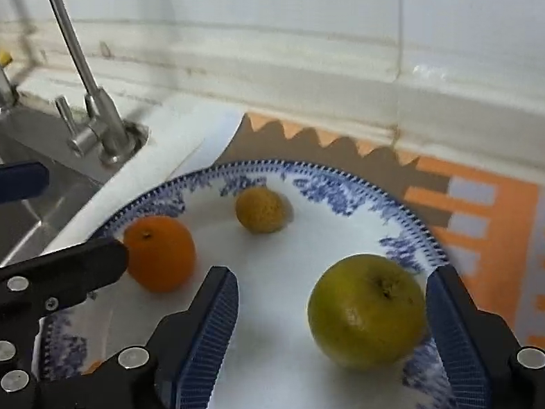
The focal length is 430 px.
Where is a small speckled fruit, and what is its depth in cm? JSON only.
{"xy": [261, 210], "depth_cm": 23.0}
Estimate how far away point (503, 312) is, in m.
0.190
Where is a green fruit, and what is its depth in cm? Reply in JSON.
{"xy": [365, 310], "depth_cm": 15.5}
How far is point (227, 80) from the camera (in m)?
0.339
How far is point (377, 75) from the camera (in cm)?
28.0
